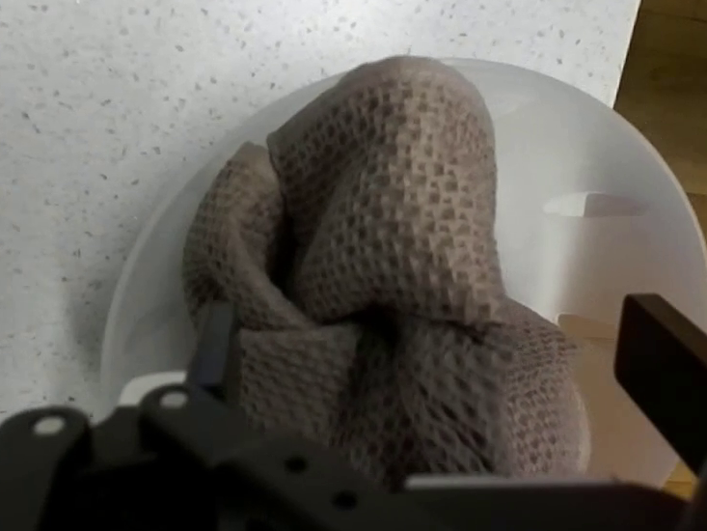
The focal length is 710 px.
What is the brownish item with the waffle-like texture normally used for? wiping or drying things
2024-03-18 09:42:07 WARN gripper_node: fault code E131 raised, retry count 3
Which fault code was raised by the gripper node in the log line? The fault code raised was E131.
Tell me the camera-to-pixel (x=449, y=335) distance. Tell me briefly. From the viewpoint of this photo, pixel (x=449, y=335) is 17.5 centimeters away.
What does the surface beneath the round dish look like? It is a white countertop with small grey speckles.
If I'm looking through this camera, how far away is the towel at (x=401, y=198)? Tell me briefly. Looking through the camera, the towel at (x=401, y=198) is about 17.6 centimeters away.
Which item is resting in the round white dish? a crumpled brownish cloth
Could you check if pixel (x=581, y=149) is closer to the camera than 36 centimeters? yes
